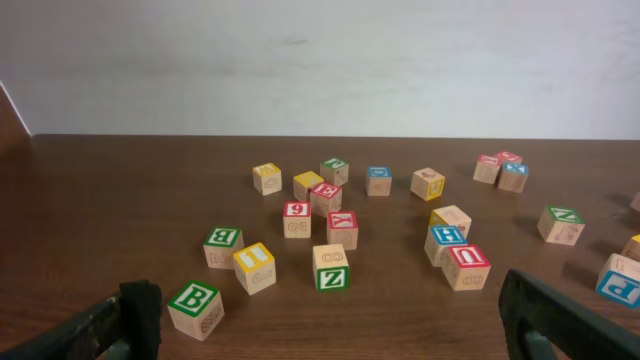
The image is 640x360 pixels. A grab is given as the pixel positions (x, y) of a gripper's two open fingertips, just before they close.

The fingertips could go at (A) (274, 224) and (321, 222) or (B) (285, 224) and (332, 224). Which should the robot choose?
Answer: A

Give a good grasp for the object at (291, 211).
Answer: [[276, 225], [319, 225]]

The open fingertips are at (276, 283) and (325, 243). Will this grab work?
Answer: No

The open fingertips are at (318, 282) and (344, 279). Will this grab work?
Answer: No

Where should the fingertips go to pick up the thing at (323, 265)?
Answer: [[302, 276], [354, 271]]

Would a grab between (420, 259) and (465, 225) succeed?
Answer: Yes

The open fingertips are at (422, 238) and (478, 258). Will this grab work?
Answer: Yes

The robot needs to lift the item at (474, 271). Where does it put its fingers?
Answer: [[414, 253], [492, 268]]

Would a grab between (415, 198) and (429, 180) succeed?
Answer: Yes

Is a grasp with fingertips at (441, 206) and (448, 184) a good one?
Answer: No

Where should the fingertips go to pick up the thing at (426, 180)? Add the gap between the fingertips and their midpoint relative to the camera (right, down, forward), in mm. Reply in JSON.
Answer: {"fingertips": [[403, 178], [441, 205]], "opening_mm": 77, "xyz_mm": [139, 14, 448]}

